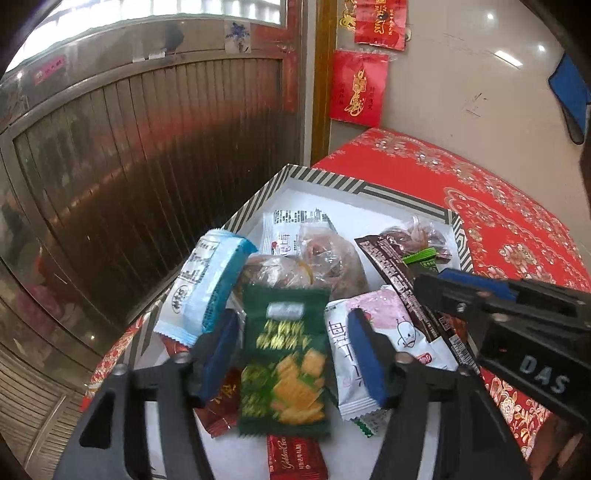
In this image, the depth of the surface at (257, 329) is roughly 12 centimetres.
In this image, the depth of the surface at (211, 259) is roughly 13 centimetres.
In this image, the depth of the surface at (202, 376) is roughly 7 centimetres.
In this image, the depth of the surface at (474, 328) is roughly 6 centimetres.
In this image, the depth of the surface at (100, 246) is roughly 27 centimetres.
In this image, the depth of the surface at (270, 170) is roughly 62 centimetres.
